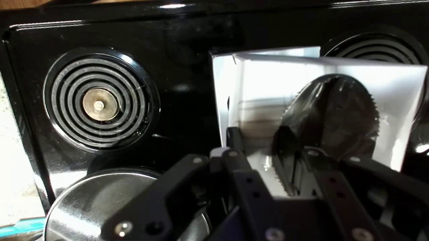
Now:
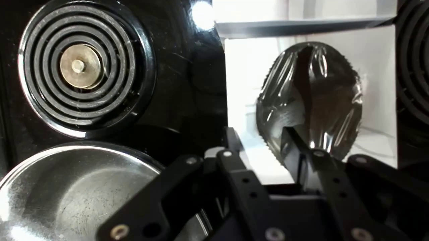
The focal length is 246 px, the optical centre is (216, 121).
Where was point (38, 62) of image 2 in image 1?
[64, 101]
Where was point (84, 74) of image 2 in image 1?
[104, 111]
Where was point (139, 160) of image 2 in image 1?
hidden
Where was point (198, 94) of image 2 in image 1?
[193, 123]
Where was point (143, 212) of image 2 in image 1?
on the gripper
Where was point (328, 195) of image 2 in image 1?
on the gripper
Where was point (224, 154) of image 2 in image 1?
on the gripper
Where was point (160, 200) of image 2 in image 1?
on the gripper
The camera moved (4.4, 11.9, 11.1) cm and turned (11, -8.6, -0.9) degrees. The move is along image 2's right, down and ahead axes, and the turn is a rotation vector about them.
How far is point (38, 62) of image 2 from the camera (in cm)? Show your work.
Same point in image 1: (64, 101)
Lens distortion: small
Corrected for the turn = (64, 101) rotated by (-11, 8.6, 0.9) degrees = (111, 146)
Parallax in y = 146 - 62 = 84 px
Pixels from centre = 146 - 121 = 25 px
Depth = (focal length * move down - pixels from centre * move ahead) / parallax = (246 * 11.9 - 25 * 11.1) / 84 = (2927.4 - 277.5) / 84 = 2649.9 / 84 = 31.5 cm
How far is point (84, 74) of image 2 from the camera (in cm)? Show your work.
Same point in image 1: (104, 111)
Lens distortion: small
Corrected for the turn = (104, 111) rotated by (-11, 8.6, 0.9) degrees = (145, 156)
Parallax in y = 156 - 74 = 82 px
Pixels from centre = 156 - 121 = 35 px
Depth = (focal length * move down - pixels from centre * move ahead) / parallax = (246 * 11.9 - 35 * 11.1) / 82 = (2927.4 - 388.5) / 82 = 2538.9 / 82 = 31.0 cm
